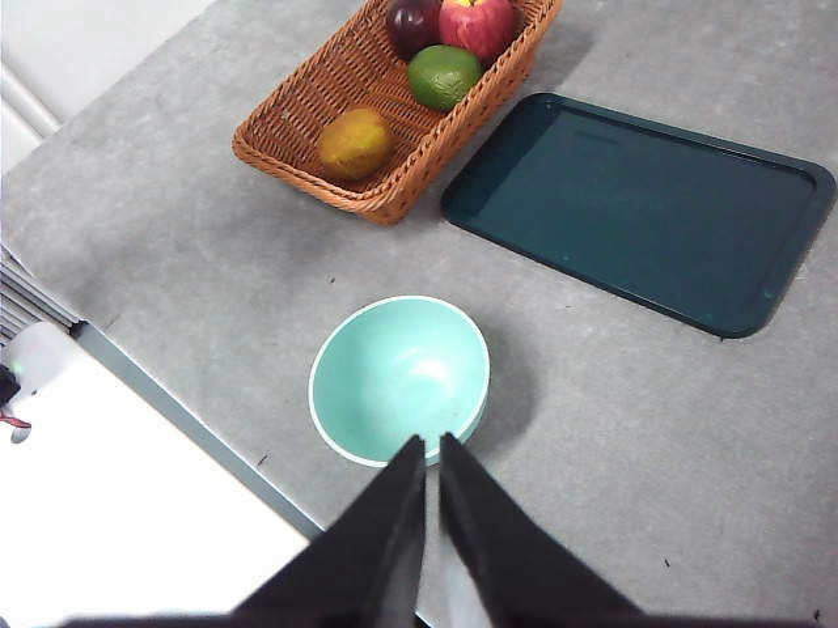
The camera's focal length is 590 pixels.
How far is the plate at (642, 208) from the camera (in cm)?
47.6
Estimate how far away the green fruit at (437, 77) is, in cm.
50.6
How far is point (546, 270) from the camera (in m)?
0.456
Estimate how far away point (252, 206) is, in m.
0.573
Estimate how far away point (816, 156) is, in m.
0.451
